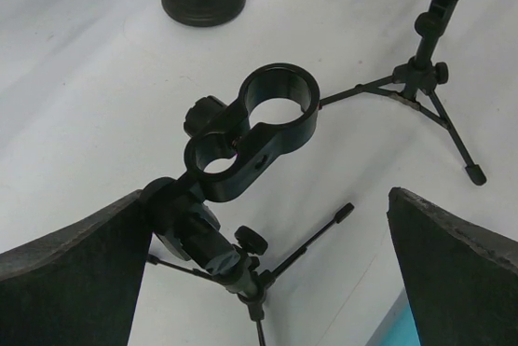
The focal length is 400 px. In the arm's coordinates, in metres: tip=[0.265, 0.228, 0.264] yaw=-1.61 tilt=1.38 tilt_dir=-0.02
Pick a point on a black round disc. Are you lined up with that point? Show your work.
Black round disc: pixel (197, 6)
Going straight down, the gripper lands at: (299, 298)
Offset right in the image ≈ -0.119 m
Offset up in the image ≈ 0.356 m
Image right, in the arm's axes = (cos(yaw), sin(yaw)) = (cos(-1.61), sin(-1.61)) = (-0.039, -0.999)
Image up, in the arm's axes = (-sin(yaw), cos(yaw)) = (0.999, -0.039)
Move = offset right × image right + offset up × image up = -0.119 × (-0.039, -0.999) + 0.356 × (0.999, -0.039) = (0.360, 0.105) m
Goal = tip + move = (0.265, 0.228) + (0.360, 0.105) = (0.625, 0.333) m
Distance to move = √(0.360² + 0.105²) = 0.375 m
Lined up (within 0.02 m)? 0.375 ≥ 0.02, so no
